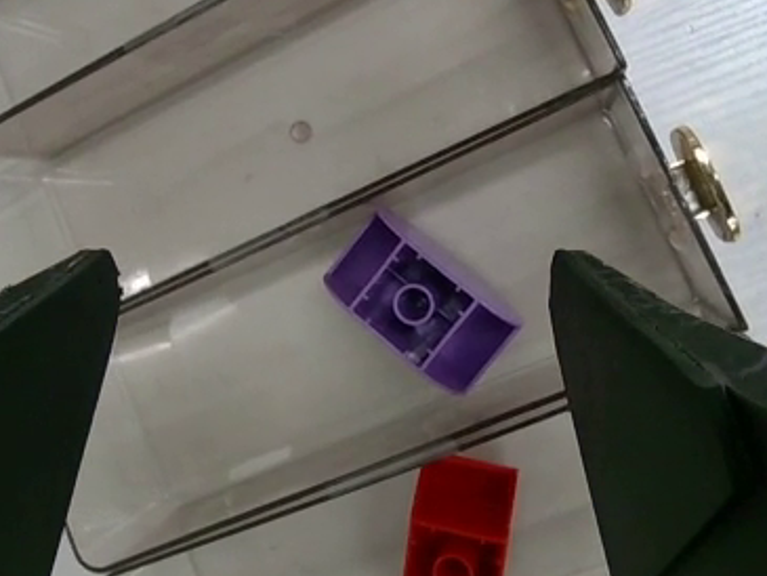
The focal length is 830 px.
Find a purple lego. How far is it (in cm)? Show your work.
Pixel: (391, 280)
Opposite edges: (350, 244), (492, 360)
Apparent span = √((492 - 350)² + (360 - 244)²) = 183 px
Real span ≈ 6.2 cm
Depth = focal length · real span / apparent span = 830 · 6.2 / 183 = 28.1 cm
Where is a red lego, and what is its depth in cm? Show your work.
Pixel: (463, 497)
Opposite edges: (406, 548), (506, 561)
Apparent span = √((506 - 406)² + (561 - 548)²) = 101 px
Real span ≈ 3.2 cm
Depth = focal length · real span / apparent span = 830 · 3.2 / 101 = 26.3 cm
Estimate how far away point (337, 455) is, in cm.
30.9
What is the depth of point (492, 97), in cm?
30.5
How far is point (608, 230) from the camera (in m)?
0.294
